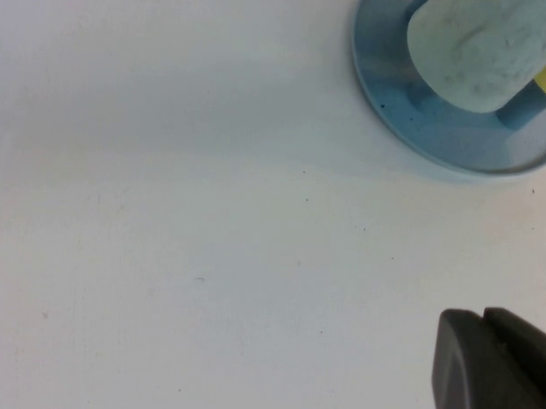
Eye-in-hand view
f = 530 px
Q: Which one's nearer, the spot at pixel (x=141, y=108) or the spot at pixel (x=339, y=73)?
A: the spot at pixel (x=141, y=108)
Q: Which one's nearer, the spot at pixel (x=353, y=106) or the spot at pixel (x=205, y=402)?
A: the spot at pixel (x=205, y=402)
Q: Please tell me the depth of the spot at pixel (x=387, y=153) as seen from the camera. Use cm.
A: 38.0 centimeters
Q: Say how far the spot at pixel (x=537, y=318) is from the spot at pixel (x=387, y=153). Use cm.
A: 15.0 centimeters
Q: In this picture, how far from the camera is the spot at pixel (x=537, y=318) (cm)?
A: 36.3 centimeters
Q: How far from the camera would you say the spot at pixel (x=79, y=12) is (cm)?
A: 35.7 centimeters
